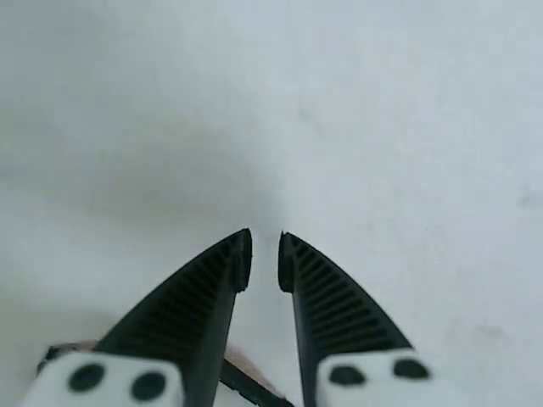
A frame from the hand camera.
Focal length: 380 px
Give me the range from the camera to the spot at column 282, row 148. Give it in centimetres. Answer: 14.3 cm
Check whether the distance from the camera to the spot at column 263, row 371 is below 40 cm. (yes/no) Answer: yes
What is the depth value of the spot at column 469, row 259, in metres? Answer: 0.157 m
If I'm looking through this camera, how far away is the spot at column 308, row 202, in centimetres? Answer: 15.0 cm
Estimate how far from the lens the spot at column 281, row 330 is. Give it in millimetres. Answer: 170 mm
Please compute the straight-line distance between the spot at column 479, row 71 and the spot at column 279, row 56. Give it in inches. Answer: 2.7 in
